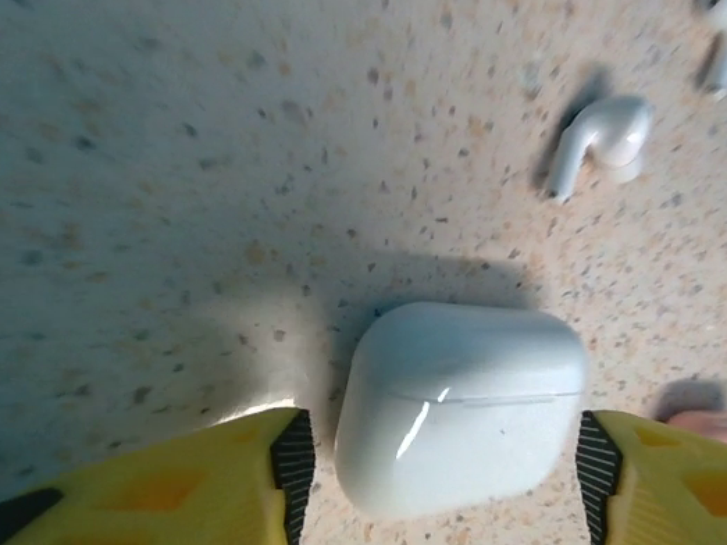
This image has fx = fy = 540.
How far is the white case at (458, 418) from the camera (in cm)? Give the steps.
Actual size ~ 4.2 cm
Edges: (451, 509), (468, 307)
Size in the image = sqrt((468 - 451)**2 + (509 - 307)**2) = 203 px
Depth = focal length * actual size / size in the image = 540 * 4.2 / 203 = 11.2 cm
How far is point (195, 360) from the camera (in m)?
0.09
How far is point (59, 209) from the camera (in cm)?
7.8
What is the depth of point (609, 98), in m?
0.13
